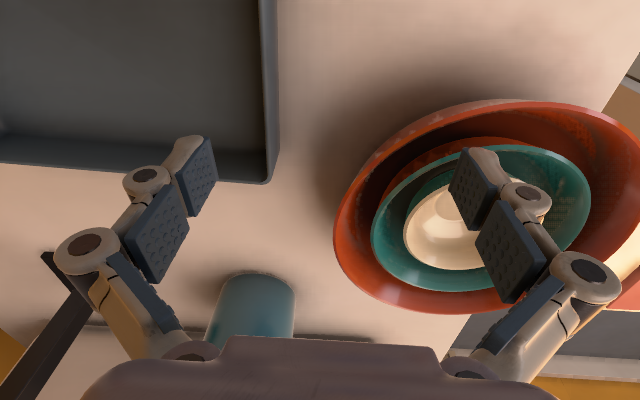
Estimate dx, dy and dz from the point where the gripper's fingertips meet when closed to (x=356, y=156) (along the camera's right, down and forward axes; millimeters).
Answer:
(20, -15, 87)

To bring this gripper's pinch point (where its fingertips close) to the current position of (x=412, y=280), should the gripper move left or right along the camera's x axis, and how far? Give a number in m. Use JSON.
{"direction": "right", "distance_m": 0.064}

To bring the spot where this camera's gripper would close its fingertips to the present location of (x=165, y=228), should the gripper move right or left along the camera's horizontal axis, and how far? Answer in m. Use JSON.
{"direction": "left", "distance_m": 0.056}

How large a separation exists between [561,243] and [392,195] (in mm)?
122

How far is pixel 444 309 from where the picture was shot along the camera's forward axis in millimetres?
253

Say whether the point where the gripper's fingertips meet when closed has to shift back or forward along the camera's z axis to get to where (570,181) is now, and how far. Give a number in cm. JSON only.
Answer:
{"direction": "forward", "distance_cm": 3.8}

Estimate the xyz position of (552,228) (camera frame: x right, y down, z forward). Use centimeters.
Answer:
(15.6, 1.9, 20.8)

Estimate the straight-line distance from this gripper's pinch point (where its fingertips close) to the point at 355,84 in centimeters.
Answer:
7.8

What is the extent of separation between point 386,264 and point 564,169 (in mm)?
120

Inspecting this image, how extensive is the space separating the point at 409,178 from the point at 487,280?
0.401 feet

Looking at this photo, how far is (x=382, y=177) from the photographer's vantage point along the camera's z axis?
21.8 centimetres

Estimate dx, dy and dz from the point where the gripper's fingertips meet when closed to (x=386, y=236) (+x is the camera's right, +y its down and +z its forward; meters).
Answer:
(0.043, 0.044, 0.091)

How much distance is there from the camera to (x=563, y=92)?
18.9 cm

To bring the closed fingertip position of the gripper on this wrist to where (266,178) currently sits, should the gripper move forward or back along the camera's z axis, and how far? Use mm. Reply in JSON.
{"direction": "forward", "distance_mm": 57}

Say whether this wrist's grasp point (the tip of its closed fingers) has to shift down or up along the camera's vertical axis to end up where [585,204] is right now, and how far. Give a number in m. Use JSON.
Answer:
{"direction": "down", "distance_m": 0.019}

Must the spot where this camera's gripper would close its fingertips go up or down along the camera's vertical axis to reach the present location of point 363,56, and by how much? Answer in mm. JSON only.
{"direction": "up", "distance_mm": 67}

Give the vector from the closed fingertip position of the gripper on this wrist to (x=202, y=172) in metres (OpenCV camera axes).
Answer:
(-0.054, 0.005, -0.011)

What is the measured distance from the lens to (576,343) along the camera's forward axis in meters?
2.058

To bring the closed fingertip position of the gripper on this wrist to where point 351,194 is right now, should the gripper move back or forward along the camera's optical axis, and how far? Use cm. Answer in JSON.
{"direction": "forward", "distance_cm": 3.8}

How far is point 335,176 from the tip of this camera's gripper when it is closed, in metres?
0.099
